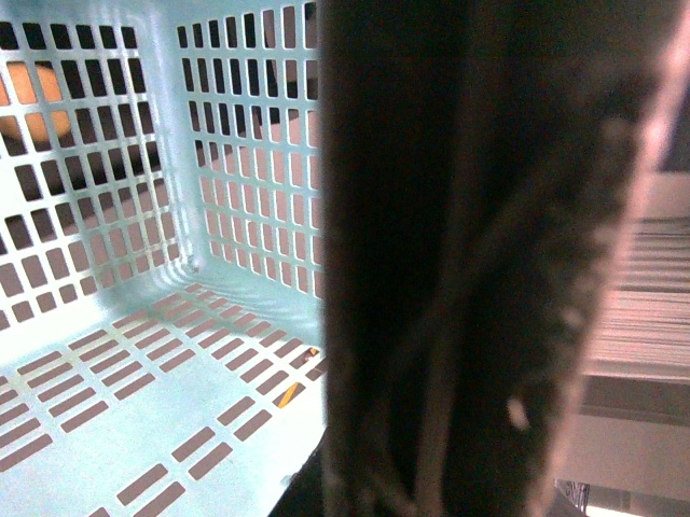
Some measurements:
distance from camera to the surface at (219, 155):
0.294 metres.
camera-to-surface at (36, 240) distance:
0.269 metres.
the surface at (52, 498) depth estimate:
0.199 metres.
